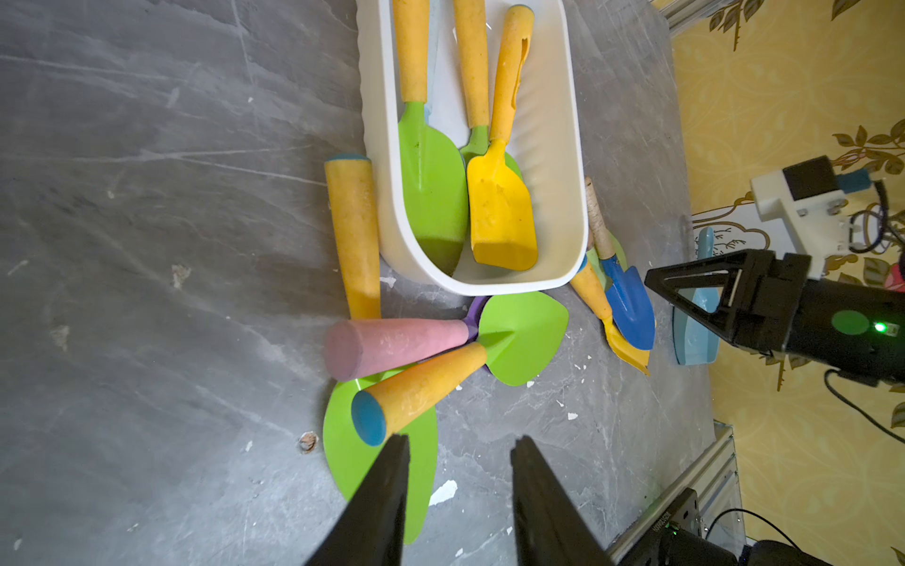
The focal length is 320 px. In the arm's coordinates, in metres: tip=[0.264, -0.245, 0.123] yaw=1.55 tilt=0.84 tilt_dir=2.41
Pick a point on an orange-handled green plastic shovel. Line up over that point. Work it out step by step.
Orange-handled green plastic shovel: at (420, 387)
Spot straight below the gripper: (369, 405)
Gap right in the image: about 0.029 m
Gap up in the image: about 0.004 m
Image right, in the arm's axes = (cos(yaw), sin(yaw)) = (cos(1.55), sin(1.55)) = (0.021, 1.000)
Image up, in the arm's axes = (-sin(yaw), cos(yaw)) = (-1.000, 0.021)
Move = gap right * image right + gap up * image up = 0.029 * (0.021, 1.000) + 0.004 * (-1.000, 0.021) = (-0.003, 0.029) m
New position = tip + move = (0.264, -0.245) + (-0.003, 0.029) = (0.261, -0.216) m
Distance to move = sqrt((-0.003)^2 + 0.029^2) = 0.029 m
Lined up already (within 0.02 m)? 0.029 >= 0.02, so no
